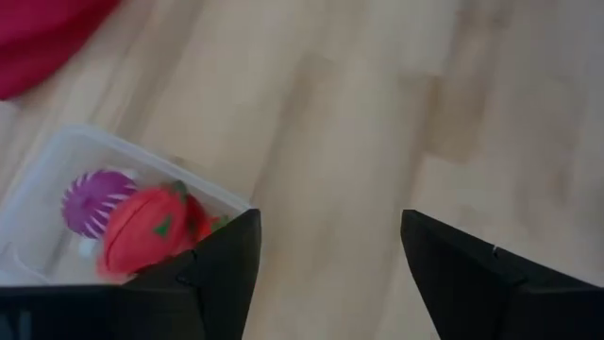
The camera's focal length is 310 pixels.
**Question:** To turn away from the purple striped ball, should the wrist camera pan right or left? Answer in JSON.
**Answer:** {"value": "right"}

**Question:** Sorting detections by x ascending, would the purple striped ball come after or before an object sitting exactly at the image centre? Answer in JSON.
**Answer:** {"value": "before"}

**Question:** Does the left side of the frame lie nearer to the red cloth at pixel [47, 26] than the right side does? Answer in JSON.
**Answer:** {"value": "yes"}

**Question:** If each half of the frame held a separate inventory, which half's inventory, right or left, would contain the red cloth at pixel [47, 26]? Answer in JSON.
**Answer:** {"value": "left"}

